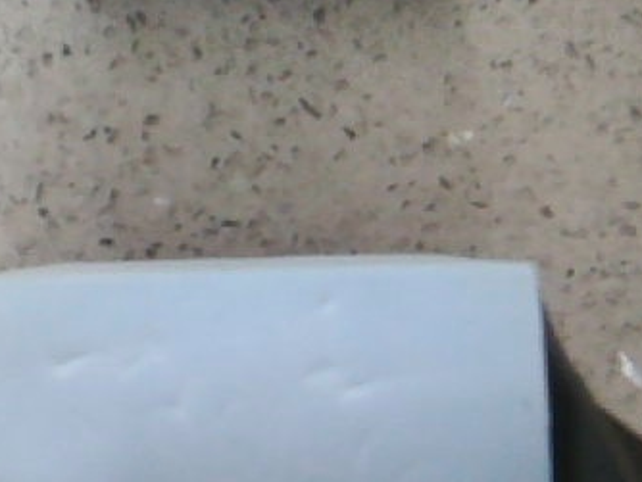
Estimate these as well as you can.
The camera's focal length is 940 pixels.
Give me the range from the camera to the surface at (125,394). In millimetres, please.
86 millimetres.
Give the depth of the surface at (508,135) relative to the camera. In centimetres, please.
17.6 centimetres.
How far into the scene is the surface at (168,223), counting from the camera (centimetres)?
15.9 centimetres.
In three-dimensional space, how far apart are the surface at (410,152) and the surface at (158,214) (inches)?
1.8 inches.
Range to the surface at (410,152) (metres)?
0.171 metres.
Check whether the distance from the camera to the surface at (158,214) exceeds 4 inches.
Yes.
